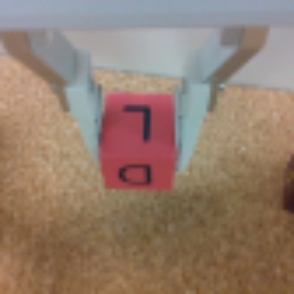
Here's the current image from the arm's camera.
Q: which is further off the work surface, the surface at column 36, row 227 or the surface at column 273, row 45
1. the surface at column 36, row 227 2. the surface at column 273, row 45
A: 2
